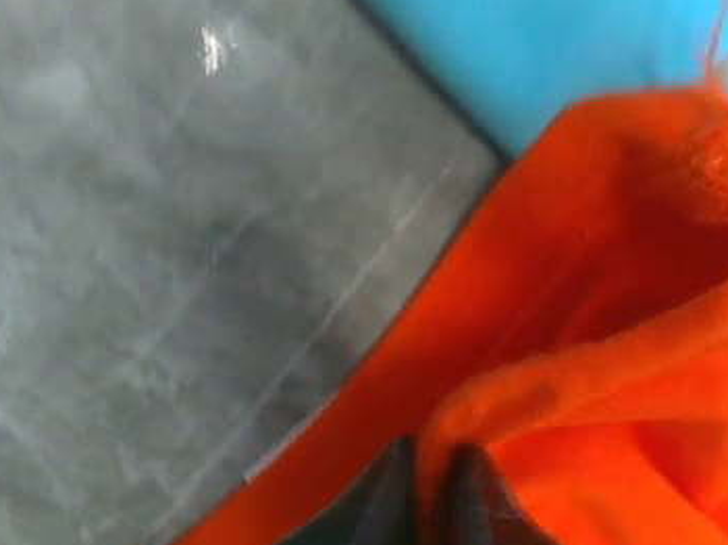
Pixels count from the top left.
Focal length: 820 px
estimated depth of the spot at pixel (202,140): 6in.
the spot at pixel (487,444) depth estimate: 6in.
depth at the spot at pixel (687,300): 6in.
camera-to-spot at pixel (435,406) distance: 6in.
